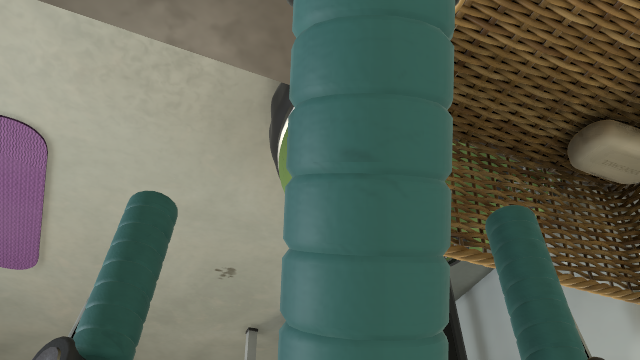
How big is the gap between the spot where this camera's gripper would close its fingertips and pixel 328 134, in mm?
91

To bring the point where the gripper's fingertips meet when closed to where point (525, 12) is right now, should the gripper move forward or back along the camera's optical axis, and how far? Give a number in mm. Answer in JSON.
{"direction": "forward", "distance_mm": 266}

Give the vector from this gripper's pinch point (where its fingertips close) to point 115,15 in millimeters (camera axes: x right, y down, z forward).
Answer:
(-159, -112, 270)

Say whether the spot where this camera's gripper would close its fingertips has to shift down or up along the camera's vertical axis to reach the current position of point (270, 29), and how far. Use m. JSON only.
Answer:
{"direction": "up", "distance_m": 0.105}

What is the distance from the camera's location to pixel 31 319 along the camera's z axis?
5.785 ft

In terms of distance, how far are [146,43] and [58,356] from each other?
0.979 m

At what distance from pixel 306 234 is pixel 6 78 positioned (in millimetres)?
1210

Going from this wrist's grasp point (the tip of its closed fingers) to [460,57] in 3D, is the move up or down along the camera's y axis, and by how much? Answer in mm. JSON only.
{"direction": "up", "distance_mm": 85}

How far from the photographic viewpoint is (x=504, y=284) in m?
0.134

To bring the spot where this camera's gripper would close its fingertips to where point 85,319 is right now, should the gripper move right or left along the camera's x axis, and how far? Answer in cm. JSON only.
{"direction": "left", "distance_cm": 5.6}

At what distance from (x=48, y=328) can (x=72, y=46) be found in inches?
47.11

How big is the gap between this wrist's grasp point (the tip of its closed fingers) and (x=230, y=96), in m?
1.000

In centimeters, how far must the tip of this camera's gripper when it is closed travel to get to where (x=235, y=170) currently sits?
114.9

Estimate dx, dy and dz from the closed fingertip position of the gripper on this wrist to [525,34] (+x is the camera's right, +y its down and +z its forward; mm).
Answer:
(153, -99, 277)

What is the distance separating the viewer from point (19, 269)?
1.538 m

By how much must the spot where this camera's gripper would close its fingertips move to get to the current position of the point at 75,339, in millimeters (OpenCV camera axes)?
(-57, 47, -15)

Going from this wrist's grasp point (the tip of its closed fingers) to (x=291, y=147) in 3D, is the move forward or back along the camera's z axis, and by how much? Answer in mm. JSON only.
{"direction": "back", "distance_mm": 87}

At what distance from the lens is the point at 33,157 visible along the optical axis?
121.0 centimetres

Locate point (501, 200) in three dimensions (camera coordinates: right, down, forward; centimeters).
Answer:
(16.1, 1.8, 47.1)

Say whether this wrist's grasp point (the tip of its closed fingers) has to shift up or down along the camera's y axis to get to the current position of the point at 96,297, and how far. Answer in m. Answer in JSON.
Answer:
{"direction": "down", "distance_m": 0.039}
